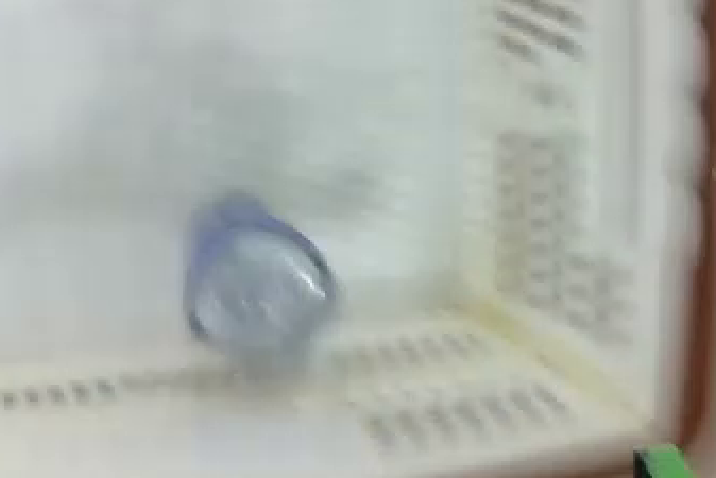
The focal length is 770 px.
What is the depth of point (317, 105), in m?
0.39
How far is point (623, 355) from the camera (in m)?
0.27
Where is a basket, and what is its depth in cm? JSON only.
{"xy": [651, 147], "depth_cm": 25.1}
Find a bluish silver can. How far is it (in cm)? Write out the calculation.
Pixel: (258, 283)
Edge pixels: (206, 344), (292, 228)
Size in the image = √((292 − 206)² + (344 − 228)²) = 144 px
Physical size ≈ 5.3 cm
Distance = focal length × physical size ÷ size in the image = 770 × 5.3 ÷ 144 = 28.3 cm
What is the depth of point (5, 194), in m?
0.35
